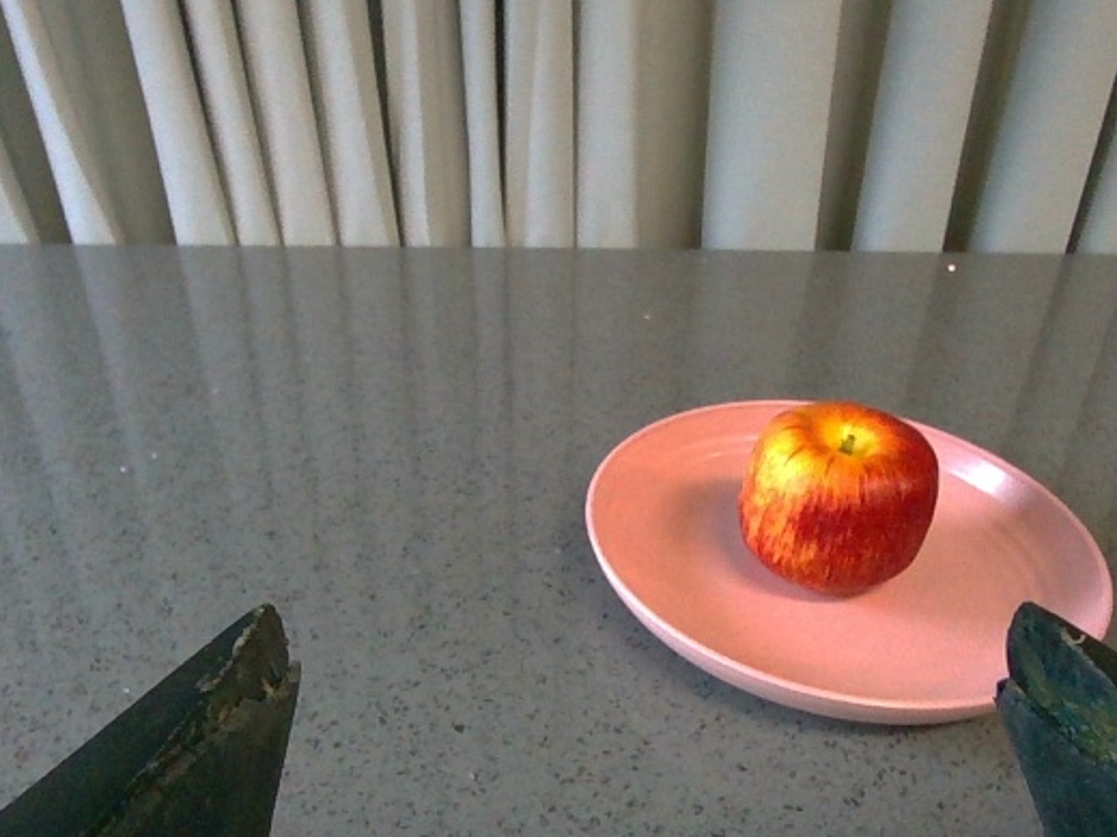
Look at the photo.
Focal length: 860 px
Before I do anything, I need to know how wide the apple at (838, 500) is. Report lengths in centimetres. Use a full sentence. To fit around the apple at (838, 500), the fingers should spread 6.7 cm.
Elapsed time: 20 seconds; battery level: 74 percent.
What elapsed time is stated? The stated elapsed time is 20 seconds.
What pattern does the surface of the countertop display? Small dark and light speckles
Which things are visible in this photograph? Apple, pink plate, grey countertop, curtain, two gripper fingers
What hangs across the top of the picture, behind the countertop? A pale pleated curtain
